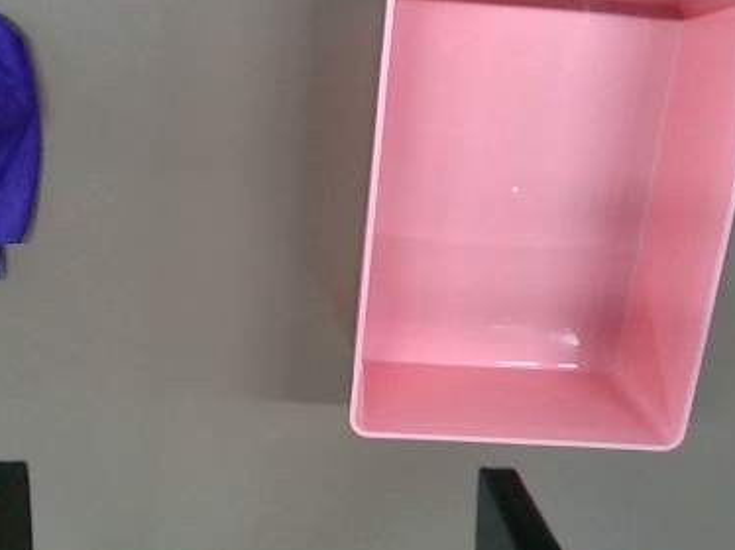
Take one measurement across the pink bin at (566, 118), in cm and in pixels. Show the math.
True size ≈ 24.9 cm
Edges: (369, 194), (729, 227)
Apparent size = sqrt((729 - 369)^2 + (227 - 194)^2) = 362 px
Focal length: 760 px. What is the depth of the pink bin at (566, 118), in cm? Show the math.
Depth = focal length * true size / apparent size = 760 * 24.9 / 362 = 52.3 cm
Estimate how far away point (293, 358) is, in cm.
63.1
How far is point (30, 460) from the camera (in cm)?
65.3
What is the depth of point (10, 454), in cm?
65.1
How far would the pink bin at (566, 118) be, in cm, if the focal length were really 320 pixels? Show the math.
Depth = focal length * true size / apparent size = 320 * 24.9 / 362 = 22.0 cm
